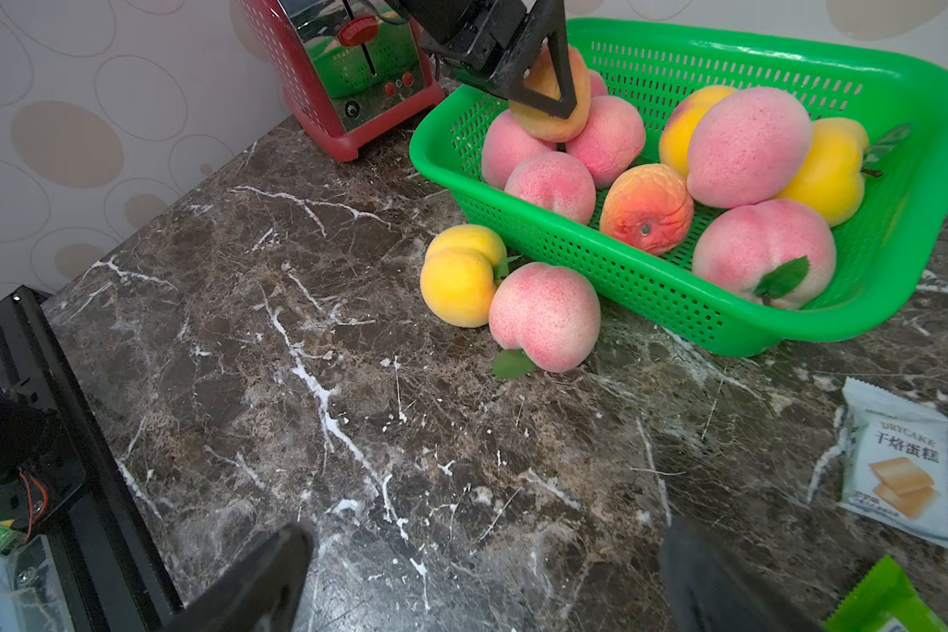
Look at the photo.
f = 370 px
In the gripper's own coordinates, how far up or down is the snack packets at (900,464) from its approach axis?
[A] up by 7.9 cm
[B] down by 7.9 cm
B

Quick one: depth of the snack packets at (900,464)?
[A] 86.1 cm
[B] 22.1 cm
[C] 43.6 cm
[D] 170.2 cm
B

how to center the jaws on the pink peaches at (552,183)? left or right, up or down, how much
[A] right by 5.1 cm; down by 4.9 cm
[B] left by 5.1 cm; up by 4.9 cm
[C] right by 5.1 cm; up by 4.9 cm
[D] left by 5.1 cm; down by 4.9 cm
C

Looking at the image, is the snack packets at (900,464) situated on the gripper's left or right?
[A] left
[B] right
B

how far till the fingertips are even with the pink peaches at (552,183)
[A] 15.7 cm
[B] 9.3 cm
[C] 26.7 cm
C

